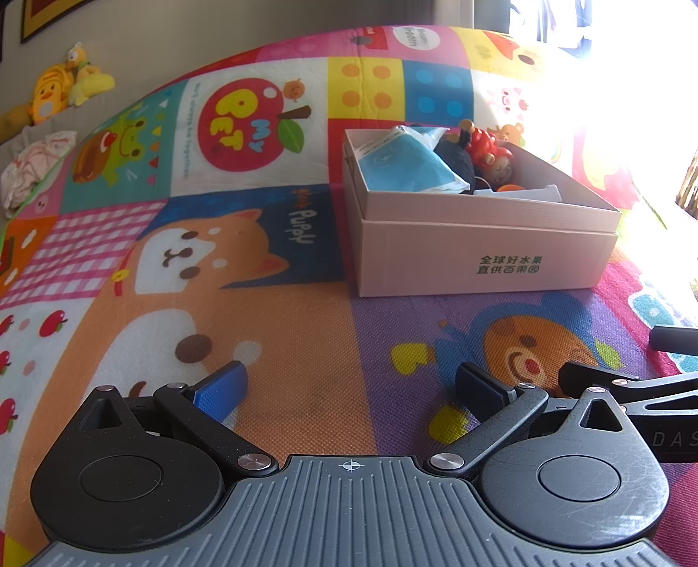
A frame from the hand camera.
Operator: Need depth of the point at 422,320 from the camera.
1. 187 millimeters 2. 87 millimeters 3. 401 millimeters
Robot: 1
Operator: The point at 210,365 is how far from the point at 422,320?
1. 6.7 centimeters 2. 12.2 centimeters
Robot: 2
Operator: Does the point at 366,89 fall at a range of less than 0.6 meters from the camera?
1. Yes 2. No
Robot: 1
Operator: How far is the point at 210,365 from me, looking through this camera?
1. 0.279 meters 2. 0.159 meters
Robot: 2
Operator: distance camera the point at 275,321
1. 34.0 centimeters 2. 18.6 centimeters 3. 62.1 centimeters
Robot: 2
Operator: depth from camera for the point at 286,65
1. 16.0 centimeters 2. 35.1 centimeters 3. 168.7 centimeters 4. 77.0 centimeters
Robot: 2
